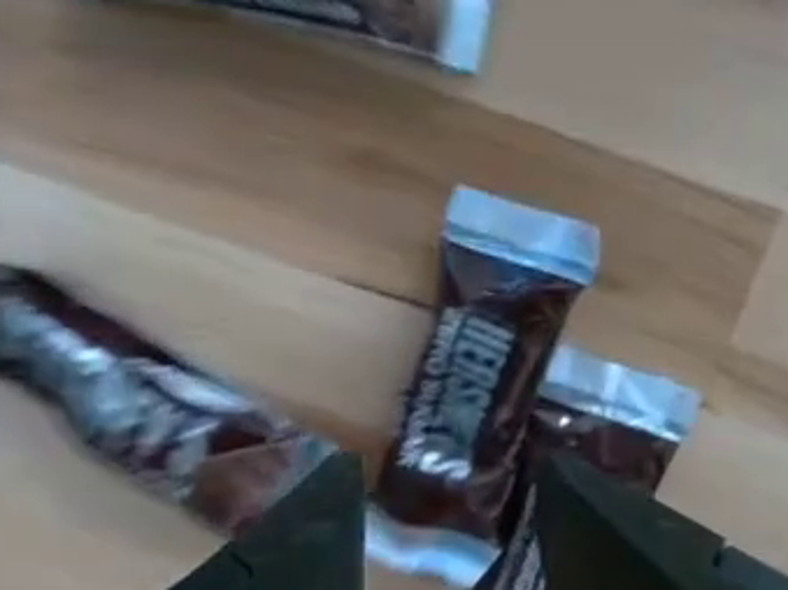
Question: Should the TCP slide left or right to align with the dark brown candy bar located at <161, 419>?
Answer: Left

